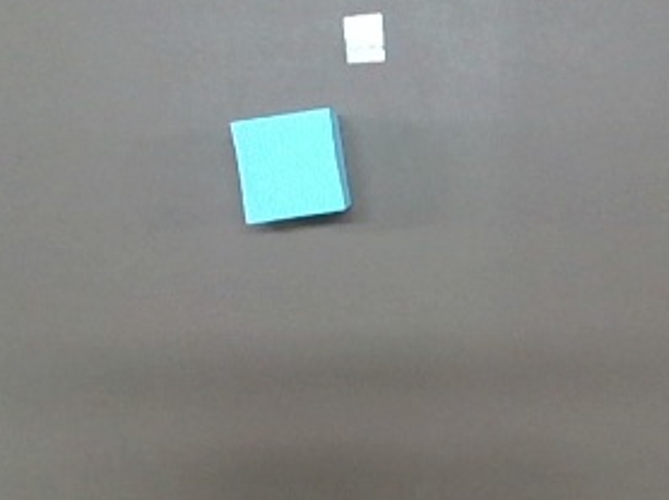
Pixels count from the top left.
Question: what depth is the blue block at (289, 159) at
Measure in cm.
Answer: 54.6 cm

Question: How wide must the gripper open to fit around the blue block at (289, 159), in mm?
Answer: 61 mm

